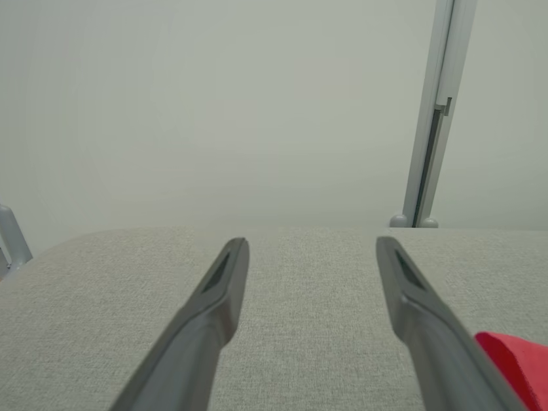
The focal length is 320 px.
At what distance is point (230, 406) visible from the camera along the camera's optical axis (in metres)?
0.199

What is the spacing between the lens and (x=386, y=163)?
27.02 inches

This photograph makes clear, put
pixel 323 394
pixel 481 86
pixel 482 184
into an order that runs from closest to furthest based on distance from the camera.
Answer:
pixel 323 394 < pixel 481 86 < pixel 482 184

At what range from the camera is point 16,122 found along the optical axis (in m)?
0.771

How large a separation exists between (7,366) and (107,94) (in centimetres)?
59.7

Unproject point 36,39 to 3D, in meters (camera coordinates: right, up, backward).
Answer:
(-0.461, 0.323, -0.688)

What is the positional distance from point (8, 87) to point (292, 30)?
604 mm

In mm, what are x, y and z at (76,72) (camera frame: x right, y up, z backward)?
(-393, 266, -706)

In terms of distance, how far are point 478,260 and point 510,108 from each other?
0.435 meters

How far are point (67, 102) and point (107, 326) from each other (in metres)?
0.628

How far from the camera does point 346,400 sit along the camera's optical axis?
19.3 centimetres

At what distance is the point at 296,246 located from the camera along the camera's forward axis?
0.382m

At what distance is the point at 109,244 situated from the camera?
43.0 centimetres

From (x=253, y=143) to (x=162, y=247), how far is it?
37.0cm

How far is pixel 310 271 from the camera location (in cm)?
32.6

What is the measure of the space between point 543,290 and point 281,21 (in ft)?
1.946

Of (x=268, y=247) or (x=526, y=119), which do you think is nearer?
(x=268, y=247)

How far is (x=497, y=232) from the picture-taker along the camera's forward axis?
399mm

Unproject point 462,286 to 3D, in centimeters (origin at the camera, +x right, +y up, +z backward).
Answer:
(18.1, -7.8, -28.2)

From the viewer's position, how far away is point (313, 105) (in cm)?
66.1

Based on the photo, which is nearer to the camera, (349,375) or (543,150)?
(349,375)

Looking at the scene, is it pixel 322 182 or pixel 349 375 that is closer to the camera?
pixel 349 375

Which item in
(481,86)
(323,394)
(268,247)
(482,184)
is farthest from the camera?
(482,184)
